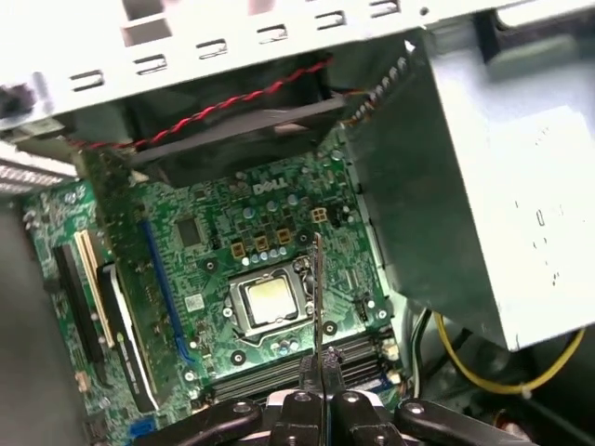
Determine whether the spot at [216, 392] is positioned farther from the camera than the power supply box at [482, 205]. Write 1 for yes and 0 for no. 1
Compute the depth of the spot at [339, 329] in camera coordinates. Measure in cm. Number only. 29.4
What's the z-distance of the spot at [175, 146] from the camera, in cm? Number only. 14.1
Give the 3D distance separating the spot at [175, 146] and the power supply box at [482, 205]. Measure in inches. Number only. 5.0
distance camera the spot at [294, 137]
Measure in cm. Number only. 20.0
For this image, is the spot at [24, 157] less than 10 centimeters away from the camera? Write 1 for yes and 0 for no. 0
